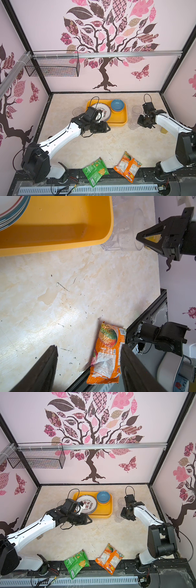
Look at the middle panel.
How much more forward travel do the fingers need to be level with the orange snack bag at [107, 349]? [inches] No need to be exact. 5 in
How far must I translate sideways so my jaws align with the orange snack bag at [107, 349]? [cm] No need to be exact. right by 6 cm
